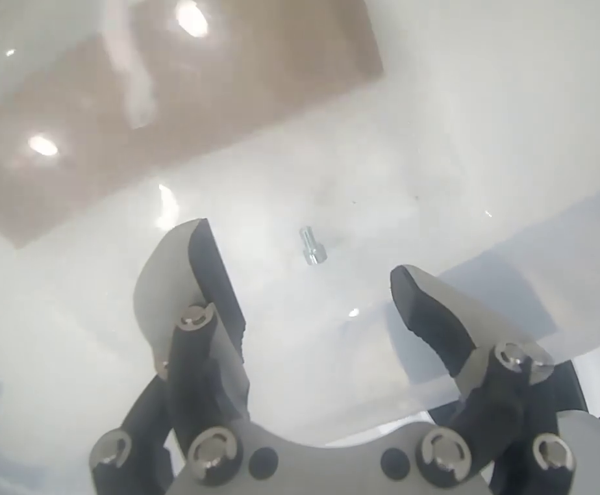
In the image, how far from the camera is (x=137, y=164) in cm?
17.7

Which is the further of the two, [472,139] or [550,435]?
[472,139]

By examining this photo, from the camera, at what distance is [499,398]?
6.6cm

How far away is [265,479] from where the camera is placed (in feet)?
0.190

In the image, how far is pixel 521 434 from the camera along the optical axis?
0.065 meters

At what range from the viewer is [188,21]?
0.146 meters

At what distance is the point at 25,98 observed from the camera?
6.68 inches

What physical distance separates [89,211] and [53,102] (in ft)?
0.197

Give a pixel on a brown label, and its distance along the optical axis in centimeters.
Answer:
[158,74], 15.7 centimeters

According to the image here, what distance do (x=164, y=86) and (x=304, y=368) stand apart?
188 millimetres

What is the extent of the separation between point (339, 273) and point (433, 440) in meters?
0.132

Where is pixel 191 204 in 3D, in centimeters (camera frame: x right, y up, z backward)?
(-6.1, 2.4, -18.3)

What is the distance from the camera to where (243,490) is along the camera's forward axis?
56 mm

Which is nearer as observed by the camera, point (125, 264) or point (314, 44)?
point (314, 44)

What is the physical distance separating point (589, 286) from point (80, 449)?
0.440m

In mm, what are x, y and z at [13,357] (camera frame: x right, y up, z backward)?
(-228, -88, -256)

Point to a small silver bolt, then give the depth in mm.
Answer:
[312,245], 183 mm

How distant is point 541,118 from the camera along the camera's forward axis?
140 millimetres

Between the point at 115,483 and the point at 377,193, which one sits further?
the point at 377,193
